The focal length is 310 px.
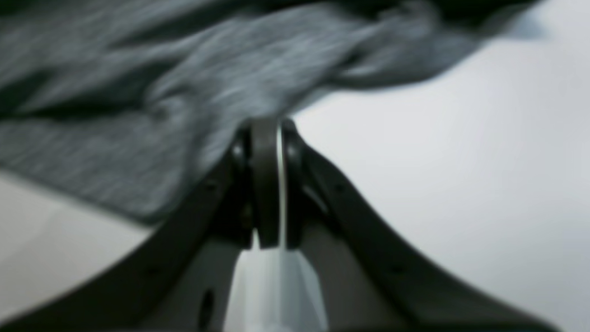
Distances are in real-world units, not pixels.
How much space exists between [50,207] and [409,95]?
0.188 meters

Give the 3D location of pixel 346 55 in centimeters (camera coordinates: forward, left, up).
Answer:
(16.3, -2.7, 5.9)

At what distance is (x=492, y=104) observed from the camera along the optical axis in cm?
17.1

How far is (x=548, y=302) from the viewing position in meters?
0.146

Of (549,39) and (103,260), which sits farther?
(549,39)

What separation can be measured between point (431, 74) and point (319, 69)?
6.2cm

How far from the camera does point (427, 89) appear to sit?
16.9 centimetres

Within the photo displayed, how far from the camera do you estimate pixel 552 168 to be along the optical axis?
16.4cm

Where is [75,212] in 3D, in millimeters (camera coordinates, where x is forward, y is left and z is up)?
(138, 103, -22)

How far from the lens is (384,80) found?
0.540 ft

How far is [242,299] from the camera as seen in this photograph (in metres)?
0.130

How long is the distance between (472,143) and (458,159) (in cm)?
1.3

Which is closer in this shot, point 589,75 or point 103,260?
point 103,260

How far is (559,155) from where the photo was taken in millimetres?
167

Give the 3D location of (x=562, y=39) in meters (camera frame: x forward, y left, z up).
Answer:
(0.186, -0.157, 0.074)

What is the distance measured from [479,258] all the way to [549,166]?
65mm

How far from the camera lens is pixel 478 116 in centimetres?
16.9

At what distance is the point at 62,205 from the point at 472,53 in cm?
22.9

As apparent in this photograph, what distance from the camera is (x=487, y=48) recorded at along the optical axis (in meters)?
0.181

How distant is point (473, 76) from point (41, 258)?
0.237 metres
